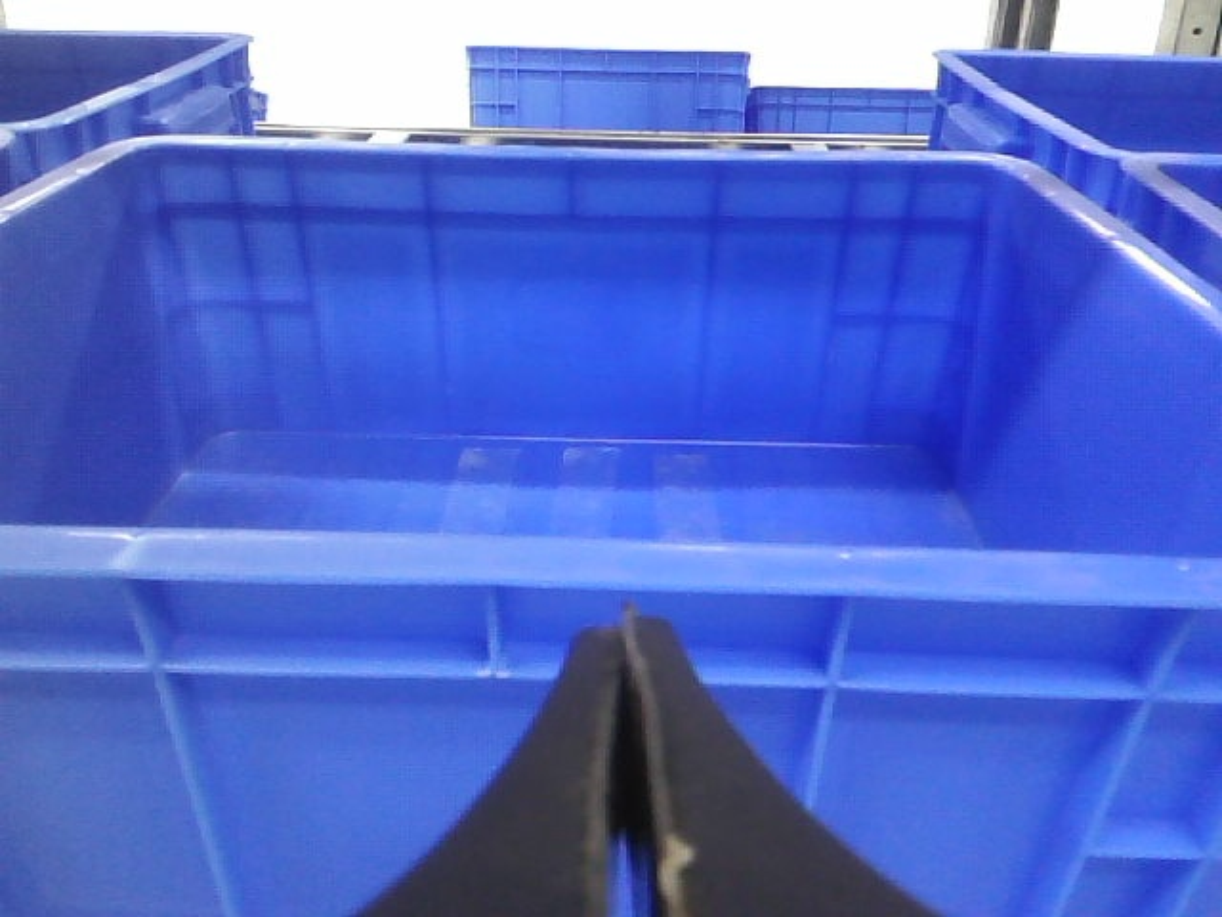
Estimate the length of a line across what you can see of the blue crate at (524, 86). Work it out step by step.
True span ≈ 42.4 cm
Edges: (469, 86), (746, 92)
Apparent span = √((746 − 469)² + (92 − 86)²) = 277 px
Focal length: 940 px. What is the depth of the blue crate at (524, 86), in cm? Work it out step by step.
Distance from the camera = focal length × true span ÷ apparent span = 940 × 42.4 ÷ 277 = 143.9 cm
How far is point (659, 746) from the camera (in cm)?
8.4
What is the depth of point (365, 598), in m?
0.185
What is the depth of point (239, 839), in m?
0.222
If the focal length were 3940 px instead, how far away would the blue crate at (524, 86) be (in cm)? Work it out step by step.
Distance from the camera = focal length × true span ÷ apparent span = 3940 × 42.4 ÷ 277 = 603.1 cm
